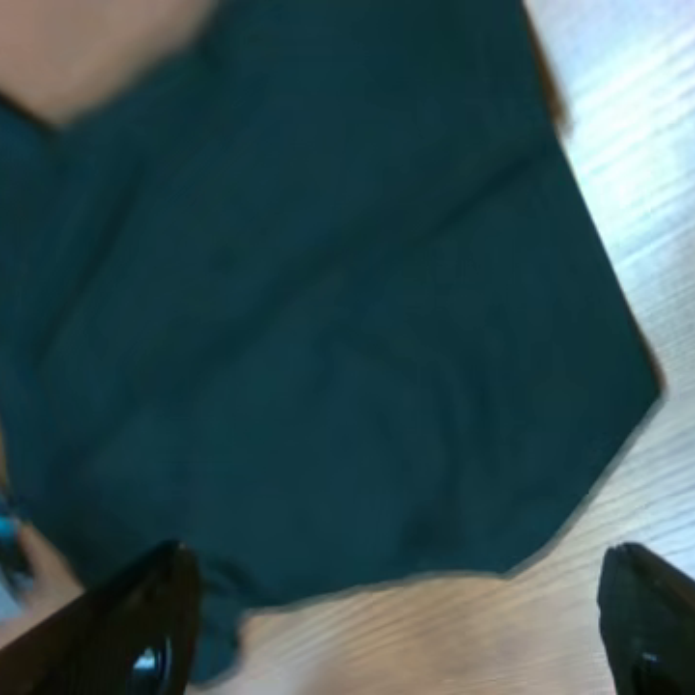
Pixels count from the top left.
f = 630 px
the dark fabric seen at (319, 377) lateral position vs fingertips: left: 5.6 cm
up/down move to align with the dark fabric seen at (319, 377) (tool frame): down: 12.8 cm
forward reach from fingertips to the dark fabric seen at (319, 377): 31.0 cm
